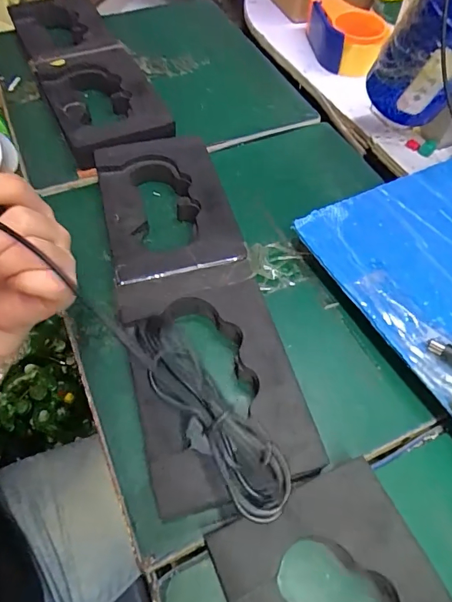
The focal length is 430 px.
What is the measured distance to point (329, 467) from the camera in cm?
31.6

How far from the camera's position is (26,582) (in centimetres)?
41.1

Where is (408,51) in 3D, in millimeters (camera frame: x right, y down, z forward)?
(187, -256, 441)

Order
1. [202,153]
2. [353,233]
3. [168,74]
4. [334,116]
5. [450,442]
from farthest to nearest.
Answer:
[168,74] → [334,116] → [202,153] → [353,233] → [450,442]

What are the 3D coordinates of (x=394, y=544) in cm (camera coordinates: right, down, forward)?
(11.1, 16.0, 28.4)

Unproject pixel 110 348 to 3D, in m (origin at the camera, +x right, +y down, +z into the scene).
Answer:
(-0.106, 0.044, 0.396)

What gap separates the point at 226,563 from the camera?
0.928ft

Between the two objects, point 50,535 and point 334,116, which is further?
point 334,116

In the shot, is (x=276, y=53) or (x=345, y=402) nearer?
(x=345, y=402)

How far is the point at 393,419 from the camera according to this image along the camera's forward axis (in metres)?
0.370

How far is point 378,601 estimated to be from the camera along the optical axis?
29.4cm

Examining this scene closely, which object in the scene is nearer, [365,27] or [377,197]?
[377,197]

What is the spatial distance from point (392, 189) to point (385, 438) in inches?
10.58

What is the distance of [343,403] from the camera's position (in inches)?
14.85

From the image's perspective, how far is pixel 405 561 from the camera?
27.8 cm

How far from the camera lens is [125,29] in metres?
0.836

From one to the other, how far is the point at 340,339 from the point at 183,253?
172mm

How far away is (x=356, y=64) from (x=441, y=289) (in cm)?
46.7

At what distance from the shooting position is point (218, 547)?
28.7 centimetres

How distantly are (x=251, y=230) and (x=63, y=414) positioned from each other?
2.259ft

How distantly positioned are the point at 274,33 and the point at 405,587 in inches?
32.79

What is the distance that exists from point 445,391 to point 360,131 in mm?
382

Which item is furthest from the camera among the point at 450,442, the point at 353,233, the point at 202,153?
the point at 202,153
